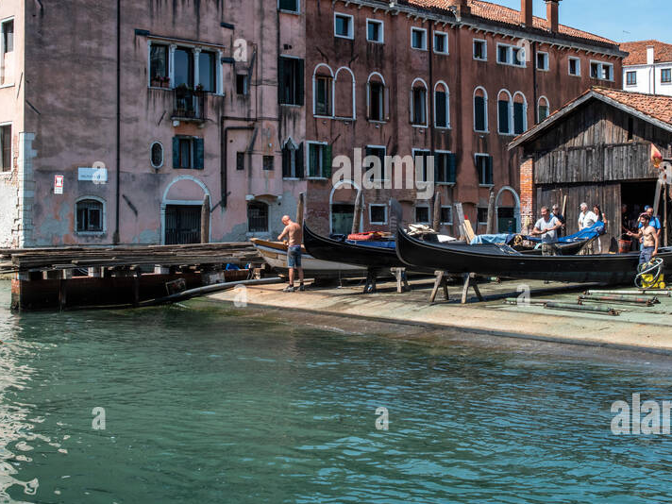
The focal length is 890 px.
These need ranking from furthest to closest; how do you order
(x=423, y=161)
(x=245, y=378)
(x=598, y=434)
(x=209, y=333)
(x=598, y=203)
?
1. (x=423, y=161)
2. (x=598, y=203)
3. (x=209, y=333)
4. (x=245, y=378)
5. (x=598, y=434)

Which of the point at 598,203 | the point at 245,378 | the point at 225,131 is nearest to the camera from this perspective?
the point at 245,378

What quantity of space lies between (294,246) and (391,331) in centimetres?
656

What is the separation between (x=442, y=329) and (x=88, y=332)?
22.0 feet

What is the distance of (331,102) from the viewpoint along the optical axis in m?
33.7

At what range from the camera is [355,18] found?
34272 mm

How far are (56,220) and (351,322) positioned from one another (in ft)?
40.2

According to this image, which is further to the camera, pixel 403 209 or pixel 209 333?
pixel 403 209

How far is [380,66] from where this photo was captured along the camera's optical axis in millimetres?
34974

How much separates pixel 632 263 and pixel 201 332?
9650 mm

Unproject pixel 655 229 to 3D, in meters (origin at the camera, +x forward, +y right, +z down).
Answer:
(18.95, 6.96, -0.48)

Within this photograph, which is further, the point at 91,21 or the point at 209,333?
the point at 91,21

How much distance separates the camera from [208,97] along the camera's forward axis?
3022 centimetres

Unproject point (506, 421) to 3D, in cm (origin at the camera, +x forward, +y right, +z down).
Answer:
(935, 180, 179)

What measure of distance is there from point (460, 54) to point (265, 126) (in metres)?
10.7

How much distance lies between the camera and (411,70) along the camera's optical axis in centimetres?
3593

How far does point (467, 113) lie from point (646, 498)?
3238 cm

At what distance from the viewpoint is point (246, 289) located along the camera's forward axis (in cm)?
2365

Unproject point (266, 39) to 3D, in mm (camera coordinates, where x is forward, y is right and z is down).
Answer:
(31514, -2466, -7600)

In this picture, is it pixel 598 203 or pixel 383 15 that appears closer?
pixel 598 203

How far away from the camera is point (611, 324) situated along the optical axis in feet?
50.5

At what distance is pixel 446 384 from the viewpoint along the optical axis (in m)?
11.6

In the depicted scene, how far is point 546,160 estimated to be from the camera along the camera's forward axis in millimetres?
26576
